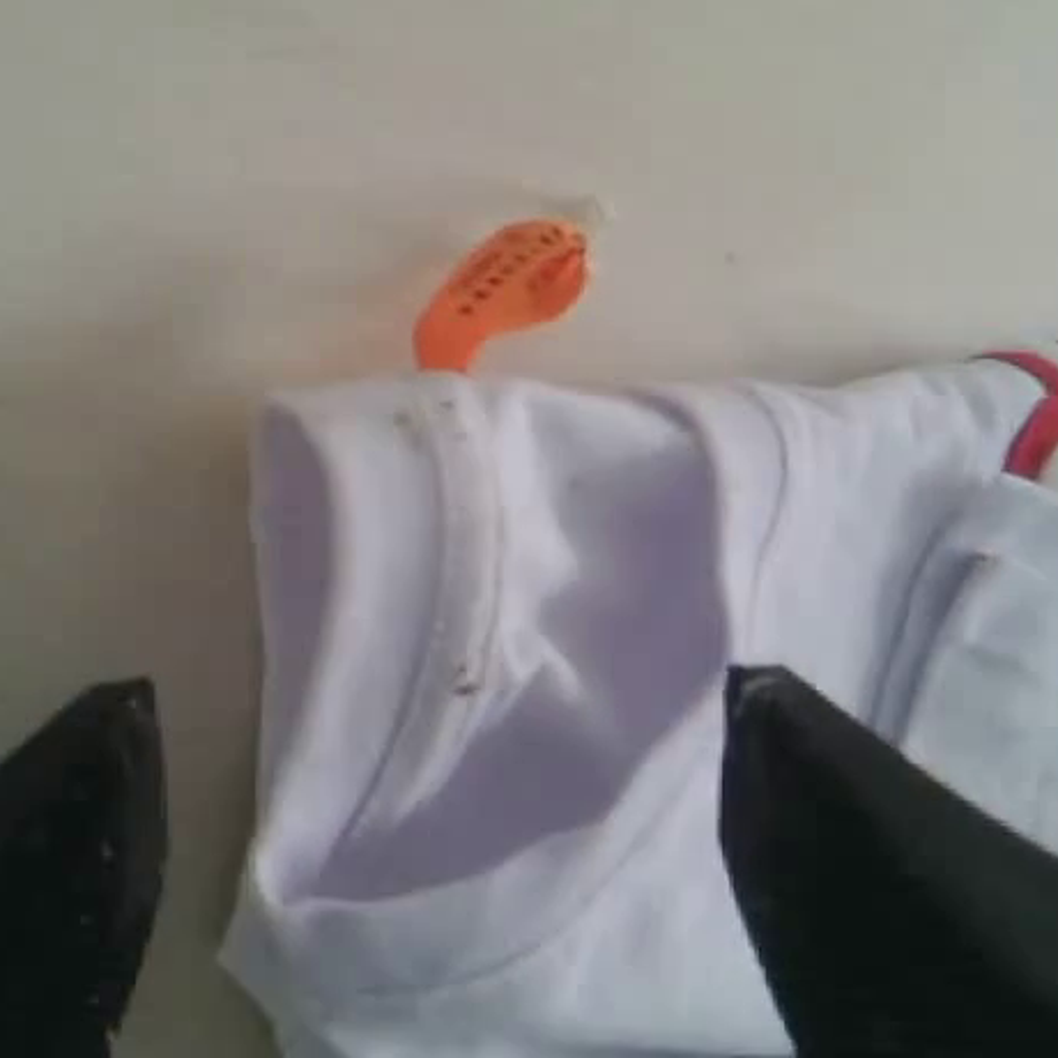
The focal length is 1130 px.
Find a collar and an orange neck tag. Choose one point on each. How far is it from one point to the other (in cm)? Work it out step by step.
Collar: pixel (465, 532), depth ≈ 14.8 cm
Orange neck tag: pixel (500, 288), depth ≈ 18.3 cm
Difference in the image plane ≈ 3.8 cm
Depth difference = 18.3 - 14.8 = 3.5 cm
Distance = √(difference in the image plane² + depth difference²) = √(3.8² + 3.5²) = 5.2 cm
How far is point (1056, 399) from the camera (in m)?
0.246
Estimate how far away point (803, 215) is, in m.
0.267
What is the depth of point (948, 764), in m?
0.231
